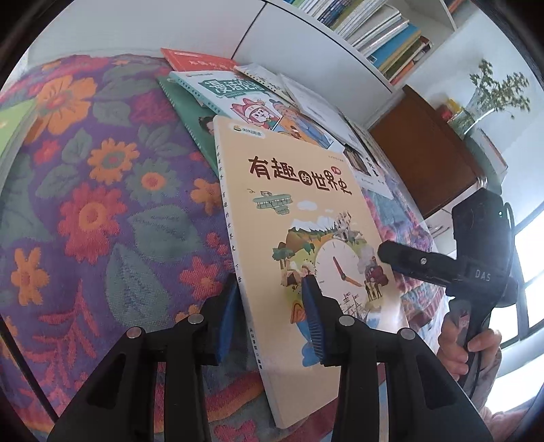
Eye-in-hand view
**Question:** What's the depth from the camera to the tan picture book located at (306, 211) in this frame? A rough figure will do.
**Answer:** 156 mm

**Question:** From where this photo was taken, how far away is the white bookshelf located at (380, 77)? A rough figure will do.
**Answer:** 434 mm

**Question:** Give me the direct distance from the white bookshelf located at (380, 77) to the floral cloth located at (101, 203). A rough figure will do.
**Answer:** 695 mm

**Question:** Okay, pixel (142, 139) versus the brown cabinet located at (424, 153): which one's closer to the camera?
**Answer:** Pixel (142, 139)

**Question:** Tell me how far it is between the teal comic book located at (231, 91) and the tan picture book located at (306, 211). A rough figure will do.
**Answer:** 177 mm

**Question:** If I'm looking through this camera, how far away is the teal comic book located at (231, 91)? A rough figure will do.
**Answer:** 211 mm

